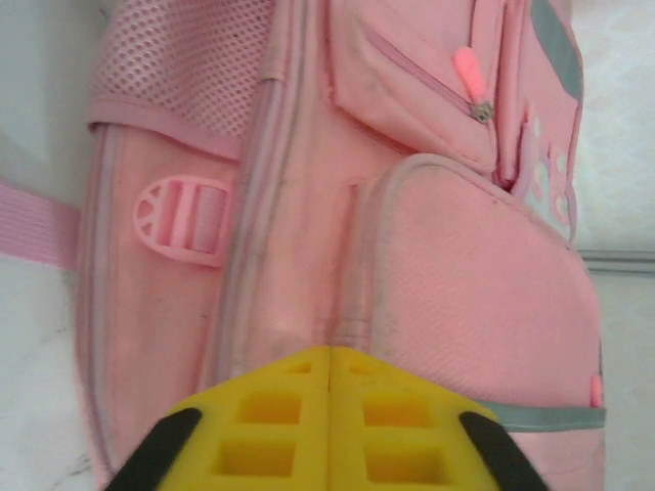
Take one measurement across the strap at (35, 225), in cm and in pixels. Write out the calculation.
Real size: about 2.5 cm
Endpoints: (27, 259), (43, 197)
Size in pixels = sqrt((43 - 27)^2 + (259 - 197)^2) = 64 px
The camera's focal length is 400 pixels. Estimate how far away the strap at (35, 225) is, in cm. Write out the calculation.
Depth = focal length * real size / size in pixels = 400 * 2.5 / 64 = 15.6 cm
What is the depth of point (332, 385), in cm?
7.2
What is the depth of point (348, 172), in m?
0.148
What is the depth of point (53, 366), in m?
0.160
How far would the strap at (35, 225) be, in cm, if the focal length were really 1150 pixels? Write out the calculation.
Depth = focal length * real size / size in pixels = 1150 * 2.5 / 64 = 44.9 cm
